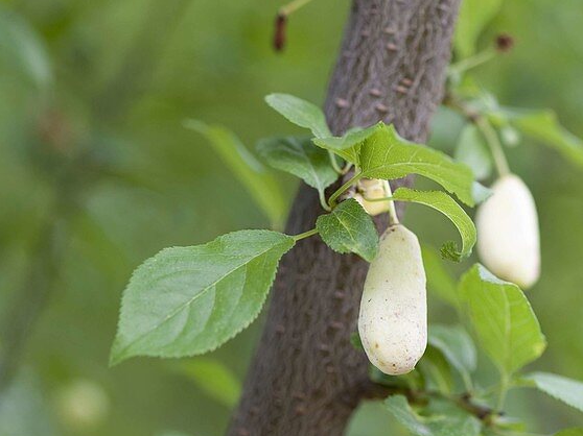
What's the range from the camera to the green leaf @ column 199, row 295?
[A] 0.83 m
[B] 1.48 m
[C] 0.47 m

C

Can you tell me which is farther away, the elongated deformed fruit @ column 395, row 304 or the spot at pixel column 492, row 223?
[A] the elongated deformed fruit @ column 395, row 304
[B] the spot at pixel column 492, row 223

B

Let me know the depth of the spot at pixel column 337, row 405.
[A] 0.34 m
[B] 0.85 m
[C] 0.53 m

C

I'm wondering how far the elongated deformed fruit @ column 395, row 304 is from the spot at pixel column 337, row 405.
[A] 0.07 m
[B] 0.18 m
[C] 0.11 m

A

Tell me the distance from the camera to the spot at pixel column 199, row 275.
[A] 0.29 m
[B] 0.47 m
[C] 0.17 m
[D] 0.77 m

B

